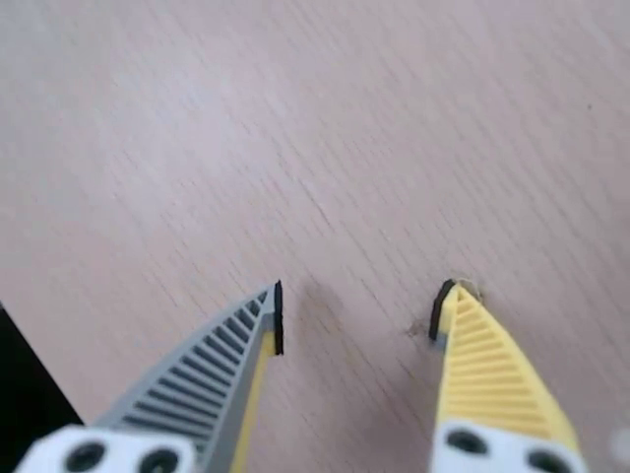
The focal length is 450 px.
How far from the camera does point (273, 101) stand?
121 mm

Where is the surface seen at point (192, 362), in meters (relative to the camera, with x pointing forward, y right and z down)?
(0.091, -0.023, 0.027)

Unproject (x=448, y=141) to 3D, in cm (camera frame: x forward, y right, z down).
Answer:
(11.5, 3.7, -2.3)

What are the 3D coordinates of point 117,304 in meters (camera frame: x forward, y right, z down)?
(0.137, -0.057, 0.022)

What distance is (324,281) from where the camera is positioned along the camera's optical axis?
12.6 centimetres

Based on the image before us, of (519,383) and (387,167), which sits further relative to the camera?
(387,167)

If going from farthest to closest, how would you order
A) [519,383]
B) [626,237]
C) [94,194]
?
[94,194] > [626,237] > [519,383]

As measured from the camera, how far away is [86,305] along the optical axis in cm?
13.9

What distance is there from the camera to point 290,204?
12.4 centimetres

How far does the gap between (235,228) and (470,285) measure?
2.60 inches

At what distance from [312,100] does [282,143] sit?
0.01m

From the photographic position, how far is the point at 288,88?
12.0cm

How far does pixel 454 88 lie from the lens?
0.372 ft

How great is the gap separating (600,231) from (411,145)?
52 millimetres

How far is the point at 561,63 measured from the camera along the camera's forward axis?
10.9 cm

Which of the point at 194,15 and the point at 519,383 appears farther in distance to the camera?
the point at 194,15

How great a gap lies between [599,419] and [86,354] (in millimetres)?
150

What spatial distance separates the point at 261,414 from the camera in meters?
0.14

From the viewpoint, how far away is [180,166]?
12.7 centimetres

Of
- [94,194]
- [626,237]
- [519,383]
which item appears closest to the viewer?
[519,383]

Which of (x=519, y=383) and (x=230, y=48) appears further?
(x=230, y=48)

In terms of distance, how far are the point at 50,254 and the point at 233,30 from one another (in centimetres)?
8.7

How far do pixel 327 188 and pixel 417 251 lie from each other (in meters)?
0.03
